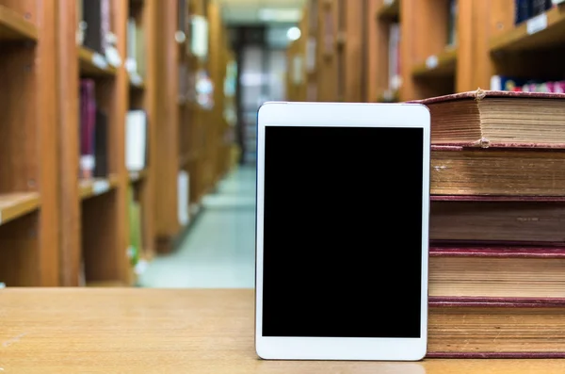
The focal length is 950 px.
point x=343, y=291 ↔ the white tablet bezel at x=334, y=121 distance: 5.3 inches
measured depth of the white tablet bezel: 29.7 inches
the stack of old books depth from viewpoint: 32.0 inches
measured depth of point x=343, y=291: 29.4 inches
